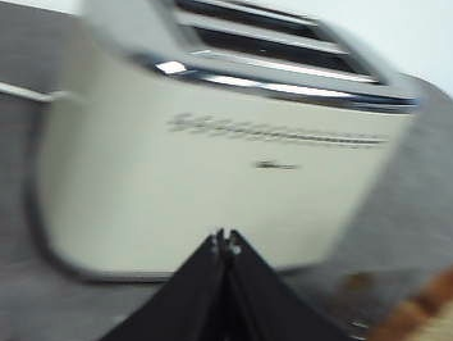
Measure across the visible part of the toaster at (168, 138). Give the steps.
True size: about 23.9 cm
Endpoints: (49, 109), (368, 189)
Size in the image = sqrt((368 - 49)^2 + (189 - 109)^2) = 329 px
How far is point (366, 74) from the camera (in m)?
0.427
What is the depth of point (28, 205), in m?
0.446
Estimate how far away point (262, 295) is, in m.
0.098
